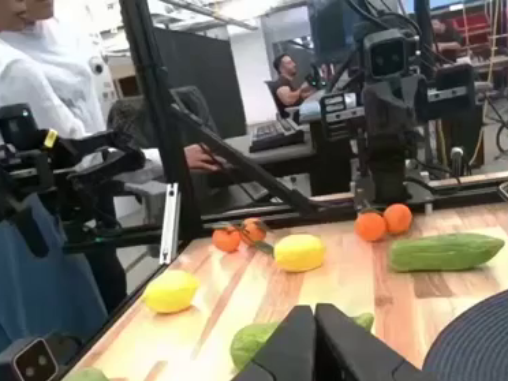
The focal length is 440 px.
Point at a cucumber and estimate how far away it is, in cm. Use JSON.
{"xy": [455, 251], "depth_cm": 47.1}
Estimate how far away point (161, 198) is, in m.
0.759
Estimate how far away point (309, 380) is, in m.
0.068
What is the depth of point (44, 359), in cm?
46.6
